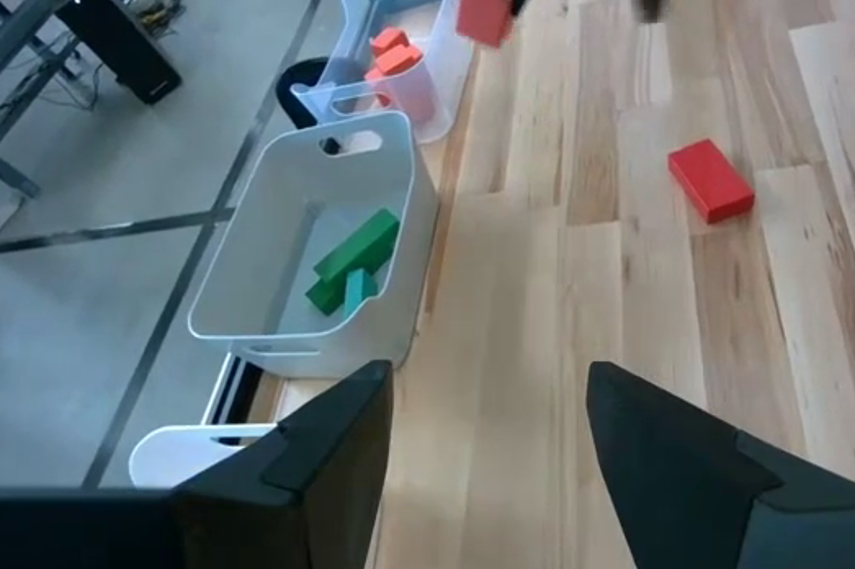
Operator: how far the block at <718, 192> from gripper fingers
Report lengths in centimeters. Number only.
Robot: 30.2
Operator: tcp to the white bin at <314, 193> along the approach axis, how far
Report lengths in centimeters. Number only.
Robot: 39.1
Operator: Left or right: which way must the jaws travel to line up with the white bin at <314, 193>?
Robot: left
